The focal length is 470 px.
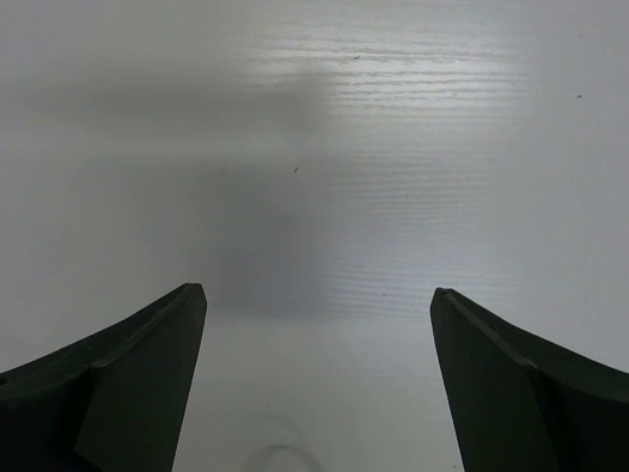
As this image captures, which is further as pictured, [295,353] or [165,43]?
[295,353]

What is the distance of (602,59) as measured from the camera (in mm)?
244

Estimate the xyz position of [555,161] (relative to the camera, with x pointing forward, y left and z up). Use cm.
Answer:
(26.0, -13.5, 4.2)

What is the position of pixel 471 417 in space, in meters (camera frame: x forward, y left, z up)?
(0.110, -0.037, -0.043)

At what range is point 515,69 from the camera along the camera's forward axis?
0.245 metres

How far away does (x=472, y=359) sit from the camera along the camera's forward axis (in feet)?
0.356

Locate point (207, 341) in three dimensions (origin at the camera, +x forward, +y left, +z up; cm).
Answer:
(28.9, 6.5, -6.4)

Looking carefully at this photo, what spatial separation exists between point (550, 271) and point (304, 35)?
19.6 cm

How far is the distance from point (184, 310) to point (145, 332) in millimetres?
26

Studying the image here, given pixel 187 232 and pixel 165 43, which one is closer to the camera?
pixel 165 43

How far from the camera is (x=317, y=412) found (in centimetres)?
30.5

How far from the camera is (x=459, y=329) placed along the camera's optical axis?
0.392 feet

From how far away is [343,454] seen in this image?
1.031ft

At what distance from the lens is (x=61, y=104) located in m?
0.248

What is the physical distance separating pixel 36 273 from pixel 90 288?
3.2cm

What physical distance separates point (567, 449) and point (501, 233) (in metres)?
0.219

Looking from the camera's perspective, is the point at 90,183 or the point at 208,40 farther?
the point at 90,183

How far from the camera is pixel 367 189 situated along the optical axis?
0.863 ft

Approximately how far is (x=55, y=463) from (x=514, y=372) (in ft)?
0.251

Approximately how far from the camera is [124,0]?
0.769ft

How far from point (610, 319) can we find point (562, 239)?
0.065 metres
